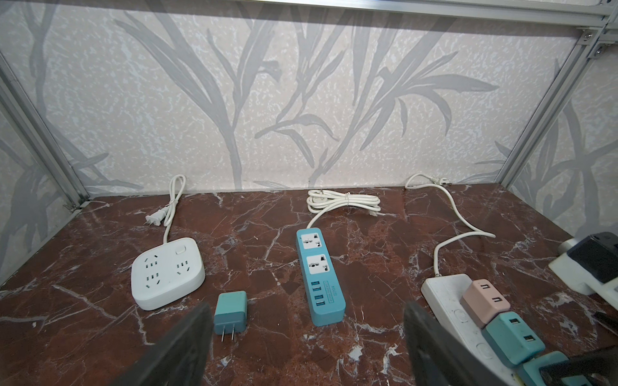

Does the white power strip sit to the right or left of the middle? Right
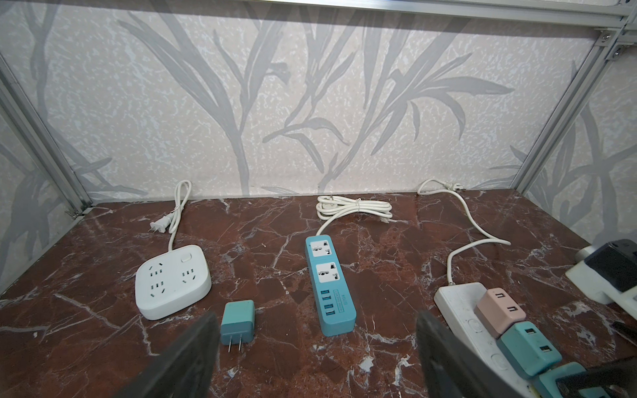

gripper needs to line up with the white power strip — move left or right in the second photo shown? Right
